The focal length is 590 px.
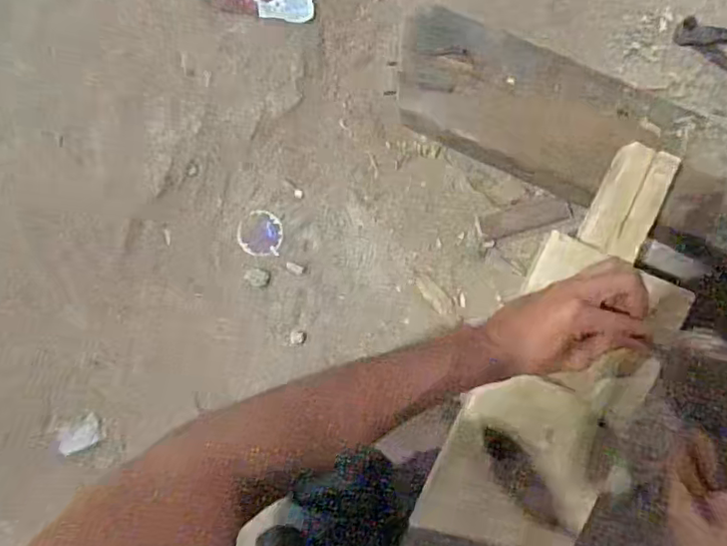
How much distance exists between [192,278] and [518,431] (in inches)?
16.01

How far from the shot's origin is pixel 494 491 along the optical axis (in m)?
0.49

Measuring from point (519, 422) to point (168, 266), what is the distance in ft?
1.40

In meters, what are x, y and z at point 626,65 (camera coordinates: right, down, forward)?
(0.290, -0.228, 0.632)

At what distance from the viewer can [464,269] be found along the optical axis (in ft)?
2.14

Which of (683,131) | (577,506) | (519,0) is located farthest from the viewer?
(519,0)

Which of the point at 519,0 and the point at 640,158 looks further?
the point at 519,0

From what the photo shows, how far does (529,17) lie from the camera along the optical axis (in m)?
0.63

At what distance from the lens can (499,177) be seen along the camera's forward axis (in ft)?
2.10

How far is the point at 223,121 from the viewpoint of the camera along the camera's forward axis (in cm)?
68.9

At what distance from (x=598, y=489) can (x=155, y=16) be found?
684mm

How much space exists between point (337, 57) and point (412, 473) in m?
0.47

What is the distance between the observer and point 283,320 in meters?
0.69

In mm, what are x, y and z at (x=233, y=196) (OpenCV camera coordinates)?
(-151, -90, 694)

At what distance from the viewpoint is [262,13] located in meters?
0.69

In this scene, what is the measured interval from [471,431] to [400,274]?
222mm

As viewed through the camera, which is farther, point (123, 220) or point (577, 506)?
point (123, 220)

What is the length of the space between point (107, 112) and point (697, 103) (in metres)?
0.64

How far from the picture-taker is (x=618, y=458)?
0.50m

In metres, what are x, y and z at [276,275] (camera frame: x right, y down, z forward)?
(-0.102, 0.004, 0.698)

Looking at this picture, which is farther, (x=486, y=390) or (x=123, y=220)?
(x=123, y=220)

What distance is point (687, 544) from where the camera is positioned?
473mm

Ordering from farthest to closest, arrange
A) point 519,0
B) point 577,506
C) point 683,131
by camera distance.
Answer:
point 519,0, point 683,131, point 577,506
